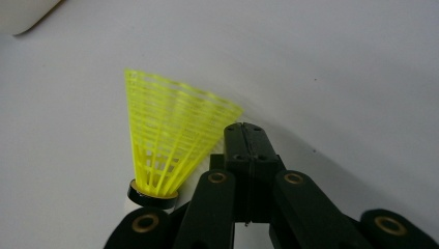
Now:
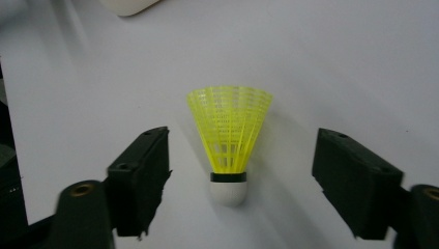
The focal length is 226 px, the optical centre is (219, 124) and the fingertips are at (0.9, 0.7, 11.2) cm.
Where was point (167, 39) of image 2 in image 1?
[62, 47]
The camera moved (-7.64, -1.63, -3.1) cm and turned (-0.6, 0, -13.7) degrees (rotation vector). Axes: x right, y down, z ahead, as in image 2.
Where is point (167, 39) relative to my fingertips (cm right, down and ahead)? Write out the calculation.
Match in image 1: (62, 47)
Lens distortion: small
With the camera's turn undone = (62, 47) rotated by (0.6, 0, 13.7) degrees = (84, 9)
Shift in x = 84 − 167 = -83 px
Pixels from centre = 84 − 219 = -135 px
Depth = (focal length × move right − pixels from centre × move ahead) ÷ shift = (226 × (-7.64) − (-135) × (-3.1)) ÷ (-83) = (-1726.64 − 418.5) ÷ (-83) = -2145.14 ÷ (-83) = 25.8 cm
Right of the camera = (x − centre x) × depth ÷ focal length = (167 − 219) × 25.8 ÷ 226 = -5.9 cm
Down from the camera = (y − centre y) × depth ÷ focal length = (39 − 124) × 25.8 ÷ 226 = -9.7 cm
Offset = (right, down, depth) − fingertips = (-5.9, -9.7, 25.8) − (0.9, 0.7, 11.2) = (-6.8, -10.4, 14.6) cm
Is that point where the fingertips would close? no
